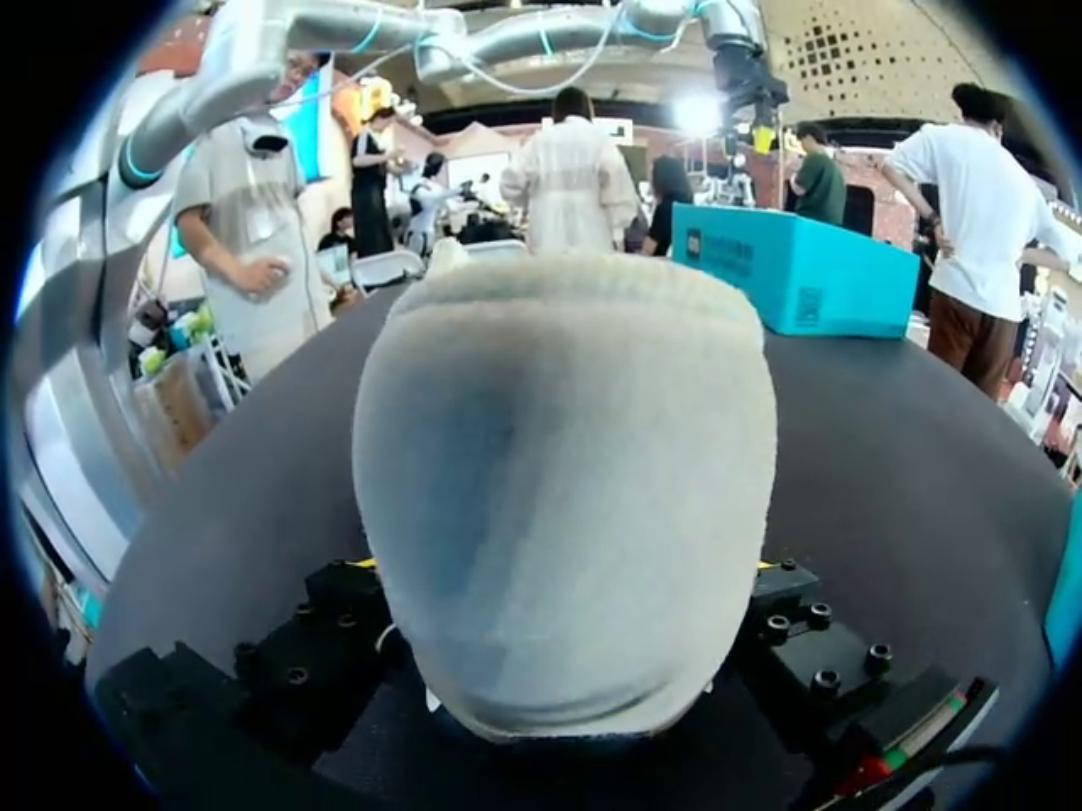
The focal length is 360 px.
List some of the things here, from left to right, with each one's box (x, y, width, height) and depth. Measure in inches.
- white chair: [350, 250, 74, 41]; 58.8 in
- turquoise cardboard box: [671, 204, 249, 134]; 12.1 in

